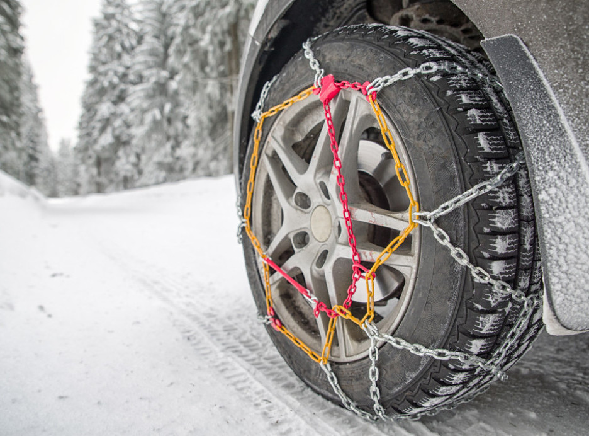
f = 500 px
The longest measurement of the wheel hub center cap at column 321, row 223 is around 67 millimetres.
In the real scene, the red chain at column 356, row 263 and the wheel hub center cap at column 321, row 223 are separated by 126 millimetres, point to point.
